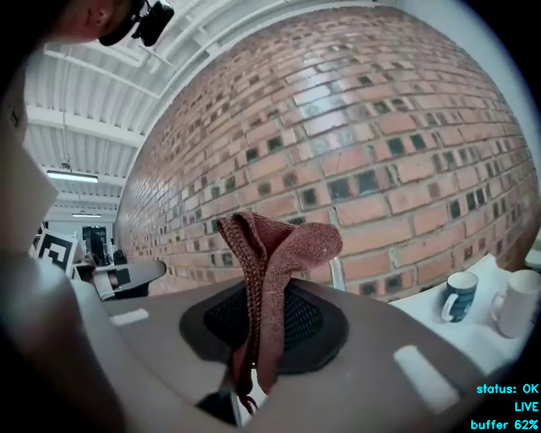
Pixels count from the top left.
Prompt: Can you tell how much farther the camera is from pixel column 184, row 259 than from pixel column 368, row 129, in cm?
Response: 28.7

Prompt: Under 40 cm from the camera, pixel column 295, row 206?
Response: yes

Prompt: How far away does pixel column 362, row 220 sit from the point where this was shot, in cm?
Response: 25.1

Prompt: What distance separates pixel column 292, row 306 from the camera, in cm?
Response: 7.7

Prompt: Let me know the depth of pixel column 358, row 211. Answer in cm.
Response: 25.5

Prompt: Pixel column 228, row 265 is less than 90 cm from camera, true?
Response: yes

